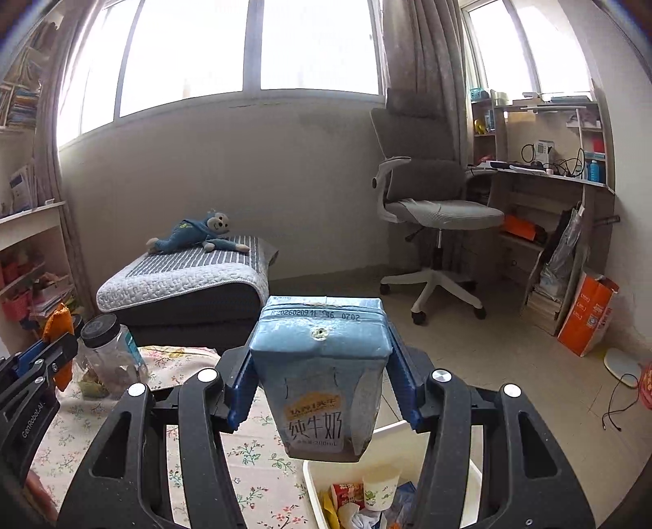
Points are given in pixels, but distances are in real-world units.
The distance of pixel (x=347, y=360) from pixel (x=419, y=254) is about 1409 mm.
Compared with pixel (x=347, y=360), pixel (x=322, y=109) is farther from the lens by 1034 mm.
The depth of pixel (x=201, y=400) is 61 mm.
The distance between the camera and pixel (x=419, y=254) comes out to 1382 mm.
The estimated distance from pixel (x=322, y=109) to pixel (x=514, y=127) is 1234 mm.
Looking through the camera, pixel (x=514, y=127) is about 1085 mm away.
